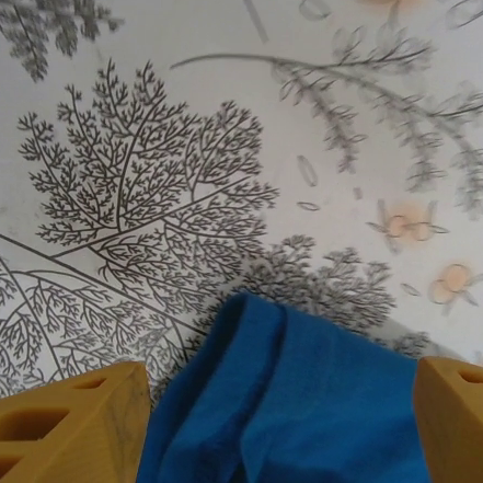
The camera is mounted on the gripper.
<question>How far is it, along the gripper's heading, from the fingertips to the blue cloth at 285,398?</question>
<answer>approximately 1.6 cm</answer>
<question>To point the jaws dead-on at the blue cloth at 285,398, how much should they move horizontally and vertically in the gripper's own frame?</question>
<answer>0.1 cm to the right, 2.3 cm down</answer>
